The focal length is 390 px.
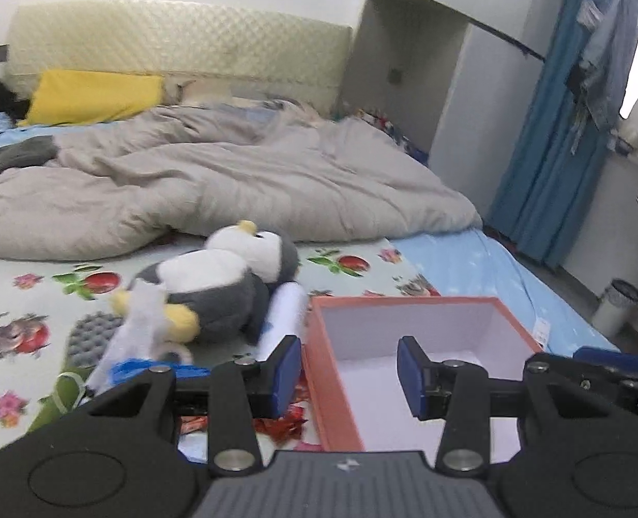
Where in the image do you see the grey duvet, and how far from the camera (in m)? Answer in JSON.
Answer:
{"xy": [227, 184], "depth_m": 0.774}

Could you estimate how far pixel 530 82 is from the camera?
1.995m

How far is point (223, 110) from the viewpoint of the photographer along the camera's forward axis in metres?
1.064

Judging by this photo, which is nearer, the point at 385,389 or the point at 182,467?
the point at 182,467

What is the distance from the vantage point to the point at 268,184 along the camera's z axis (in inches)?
32.82

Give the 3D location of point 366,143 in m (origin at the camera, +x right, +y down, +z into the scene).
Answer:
(0.160, -0.400, 1.296)

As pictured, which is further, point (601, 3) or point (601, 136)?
point (601, 136)

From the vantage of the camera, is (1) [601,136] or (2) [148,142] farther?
(1) [601,136]

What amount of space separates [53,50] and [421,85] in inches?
78.74

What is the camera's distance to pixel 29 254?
0.576 meters

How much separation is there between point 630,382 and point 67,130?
1.650 meters

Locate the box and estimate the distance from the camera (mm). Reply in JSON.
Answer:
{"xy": [455, 339], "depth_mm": 601}

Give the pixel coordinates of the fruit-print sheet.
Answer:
[5, 314]

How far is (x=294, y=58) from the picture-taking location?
6.029 ft

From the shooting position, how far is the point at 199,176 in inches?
29.08

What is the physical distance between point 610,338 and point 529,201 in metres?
1.047

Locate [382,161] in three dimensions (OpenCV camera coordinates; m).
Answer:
(0.204, -0.317, 1.216)

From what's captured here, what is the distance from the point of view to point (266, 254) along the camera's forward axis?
606 millimetres

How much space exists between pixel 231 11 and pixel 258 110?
2.931ft

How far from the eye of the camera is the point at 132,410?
0.269 ft
